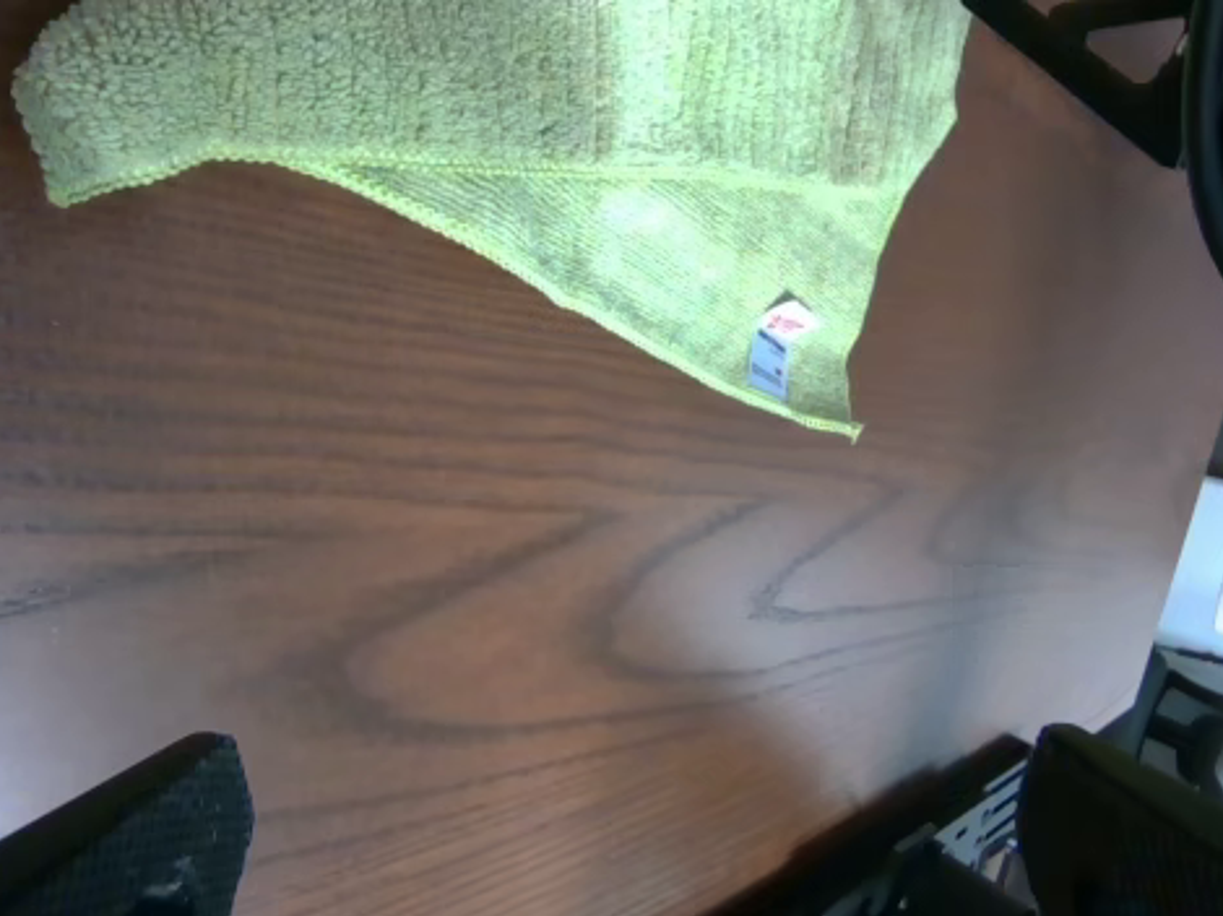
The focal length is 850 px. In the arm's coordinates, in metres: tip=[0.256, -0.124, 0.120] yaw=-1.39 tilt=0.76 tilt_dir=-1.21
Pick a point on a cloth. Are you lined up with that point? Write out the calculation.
Cloth: at (667, 147)
Spot straight below the gripper: (204, 476)
Offset right in the image ≈ 0.135 m
Offset up in the image ≈ 0.072 m
Image right, in the arm's axes = (cos(yaw), sin(yaw)) = (cos(-1.39), sin(-1.39)) = (0.180, -0.984)
Image up, in the arm's axes = (-sin(yaw), cos(yaw)) = (0.984, 0.180)
Move = offset right × image right + offset up × image up = 0.135 × (0.180, -0.984) + 0.072 × (0.984, 0.180) = (0.095, -0.120) m
Target = tip + move = (0.256, -0.124) + (0.095, -0.120) = (0.351, -0.244) m
Length of the move = √(0.095² + (-0.120)²) = 0.153 m
Lined up (within 0.02 m)? 0.153 ≥ 0.02, so no
